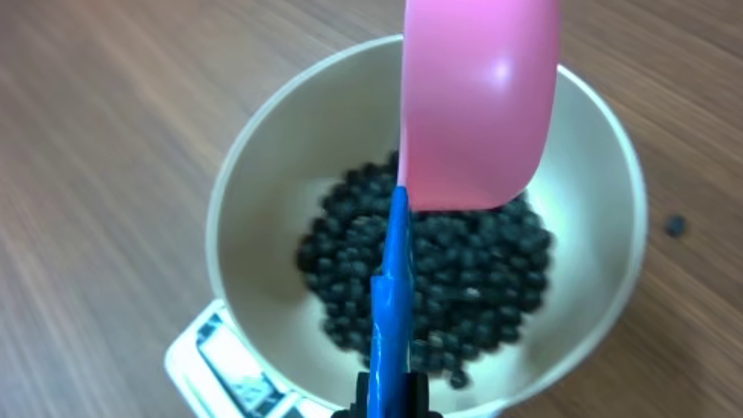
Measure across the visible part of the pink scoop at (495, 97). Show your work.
Actual span ≈ 3.6 cm
Endpoints: (401, 94), (551, 99)
Apparent span = sqrt((551 - 401)^2 + (99 - 94)^2) = 150 px
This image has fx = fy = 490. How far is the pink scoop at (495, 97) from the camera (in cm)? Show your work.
Distance = focal length * actual span / apparent span = 490 * 3.6 / 150 = 11.8 cm
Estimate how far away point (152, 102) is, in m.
0.39
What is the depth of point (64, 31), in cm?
44.4
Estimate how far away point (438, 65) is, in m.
0.12
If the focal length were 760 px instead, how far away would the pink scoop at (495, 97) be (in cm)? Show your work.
Distance = focal length * actual span / apparent span = 760 * 3.6 / 150 = 18.2 cm
